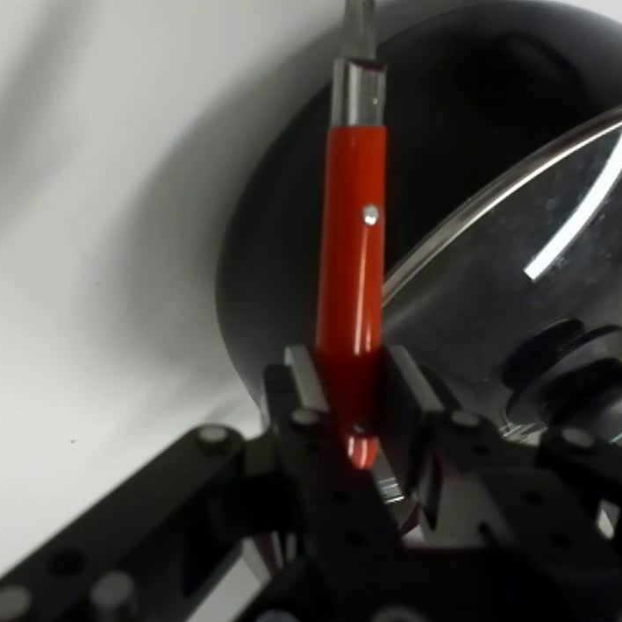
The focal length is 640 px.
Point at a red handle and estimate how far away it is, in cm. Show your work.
Location: (353, 238)
Edge pixels: (319, 295), (381, 297)
Span in pixels = sqrt((381 - 319)**2 + (297 - 295)**2) = 62 px
True span ~ 1.5 cm
Distance from the camera = focal length * true span / span in pixels = 640 * 1.5 / 62 = 15.5 cm
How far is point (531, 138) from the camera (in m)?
0.208
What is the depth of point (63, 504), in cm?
42.3
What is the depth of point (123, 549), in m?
0.091
